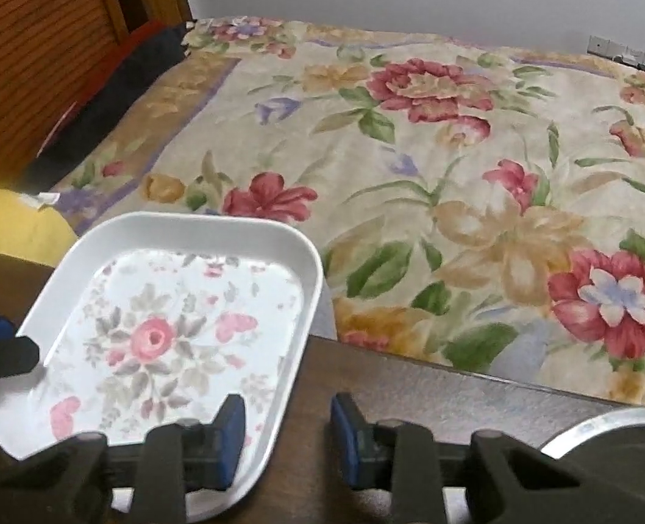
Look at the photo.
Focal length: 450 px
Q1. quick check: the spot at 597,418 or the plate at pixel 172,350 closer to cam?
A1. spot at 597,418

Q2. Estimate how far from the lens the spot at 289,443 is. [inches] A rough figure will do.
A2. 7

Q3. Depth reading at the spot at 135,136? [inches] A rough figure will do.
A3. 30

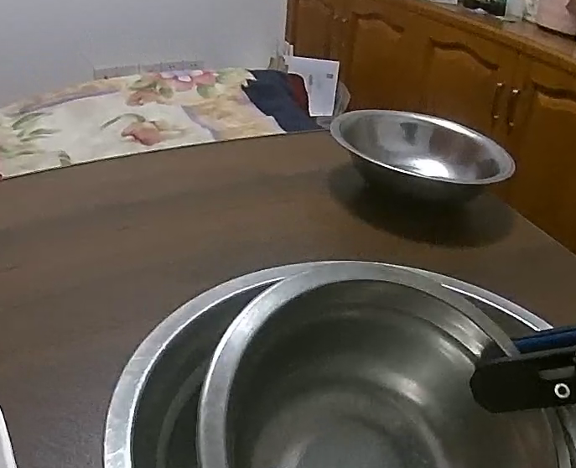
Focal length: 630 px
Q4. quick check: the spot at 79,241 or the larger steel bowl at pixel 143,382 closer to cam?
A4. larger steel bowl at pixel 143,382

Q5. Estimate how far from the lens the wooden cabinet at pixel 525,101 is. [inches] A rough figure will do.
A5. 56

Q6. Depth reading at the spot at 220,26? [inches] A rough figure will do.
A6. 88

